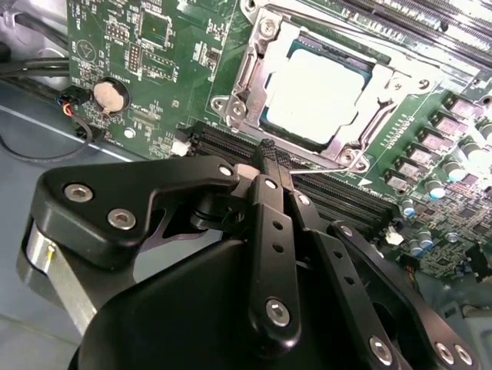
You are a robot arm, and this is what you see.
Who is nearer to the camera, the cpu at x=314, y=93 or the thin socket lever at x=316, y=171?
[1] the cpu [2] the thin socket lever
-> [1]
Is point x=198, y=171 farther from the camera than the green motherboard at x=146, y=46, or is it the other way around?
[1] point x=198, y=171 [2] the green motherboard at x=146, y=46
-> [2]
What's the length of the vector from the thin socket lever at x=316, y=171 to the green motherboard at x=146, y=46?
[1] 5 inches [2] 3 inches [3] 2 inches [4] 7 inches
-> [1]
